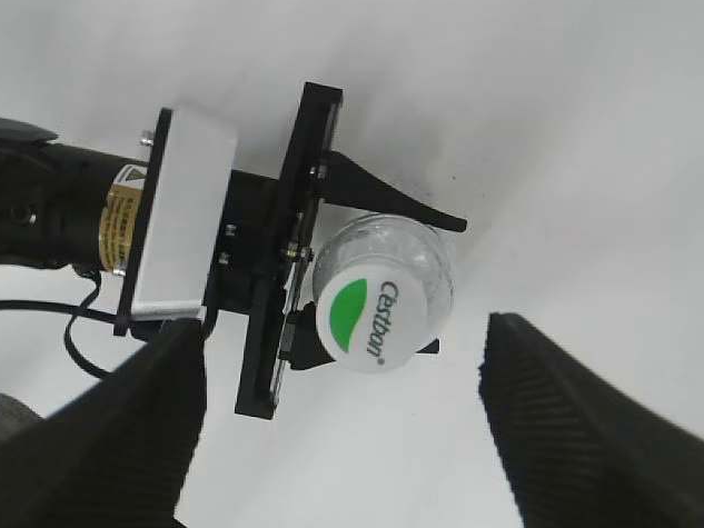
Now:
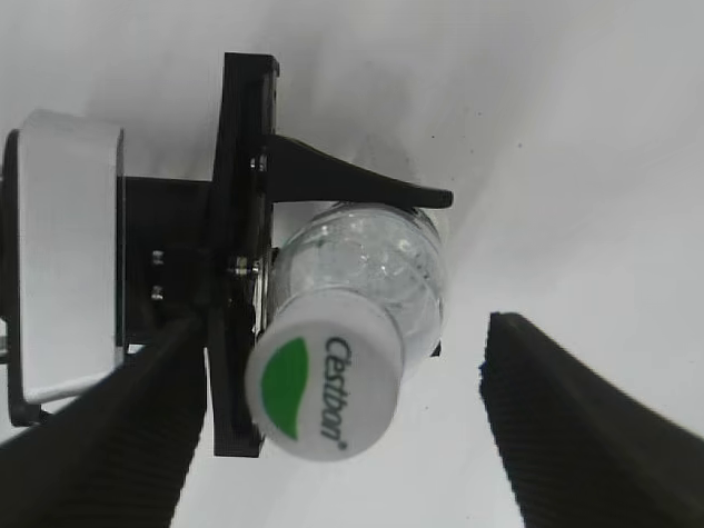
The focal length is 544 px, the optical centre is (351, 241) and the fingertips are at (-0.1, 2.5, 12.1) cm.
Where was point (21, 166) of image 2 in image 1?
[171, 134]
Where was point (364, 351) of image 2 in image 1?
[406, 295]
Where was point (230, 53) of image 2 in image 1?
[310, 83]
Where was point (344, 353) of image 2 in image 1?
[393, 293]
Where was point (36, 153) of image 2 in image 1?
[184, 127]
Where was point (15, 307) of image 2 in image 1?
[142, 237]
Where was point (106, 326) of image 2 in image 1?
[204, 264]
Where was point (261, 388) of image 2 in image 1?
[330, 311]
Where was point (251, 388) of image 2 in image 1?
[323, 310]
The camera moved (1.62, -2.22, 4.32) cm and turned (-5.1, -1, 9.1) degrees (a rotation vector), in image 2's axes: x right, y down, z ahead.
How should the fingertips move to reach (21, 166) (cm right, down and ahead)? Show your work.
Match in image 1: (171, 134)
Lens distortion: small
With the camera's turn undone = (171, 134) rotated by (5.1, 1, -9.1) degrees = (159, 113)
Parallax in x = 159 - 21 = 138 px
Pixels from centre = 159 - 351 = -192 px
Depth = (focal length × move right - pixels from centre × move ahead) / parallax = (544 × 1.62 - (-192) × 4.32) / 138 = (881.28 - (-829.44)) / 138 = 1710.72 / 138 = 12.4 cm
Right of the camera = (x - centre x) × depth / focal length = (21 - 351) × 12.4 / 544 = -7.5 cm
Down from the camera = (y - centre y) × depth / focal length = (166 - 241) × 12.4 / 544 = -1.7 cm
Offset = (right, down, depth) - fingertips = (-7.5, -1.7, 12.4) - (-0.1, 2.5, 12.1) = (-7.4, -4.2, 0.3) cm
Between the fingers? no
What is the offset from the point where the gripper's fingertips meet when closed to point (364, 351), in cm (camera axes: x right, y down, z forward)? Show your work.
Match in image 1: (406, 295)
Lens distortion: small
With the camera's turn undone = (406, 295) rotated by (5.1, 1, -9.1) degrees = (419, 237)
Parallax in y = 237 - 351 = -114 px
Pixels from centre = 237 - 241 = -4 px
Depth = (focal length × move down - pixels from centre × move ahead) / parallax = (544 × (-2.22) - (-4) × 4.32) / (-114) = (-1207.68 - (-17.28)) / (-114) = -1190.4 / (-114) = 10.4 cm
Right of the camera = (x - centre x) × depth / focal length = (364 - 351) × 10.4 / 544 = 0.2 cm
Down from the camera = (y - centre y) × depth / focal length = (351 - 241) × 10.4 / 544 = 2.1 cm
Offset = (right, down, depth) - fingertips = (0.2, 2.1, 10.4) - (-0.1, 2.5, 12.1) = (0.3, -0.4, -1.7) cm
Between the fingers? maybe
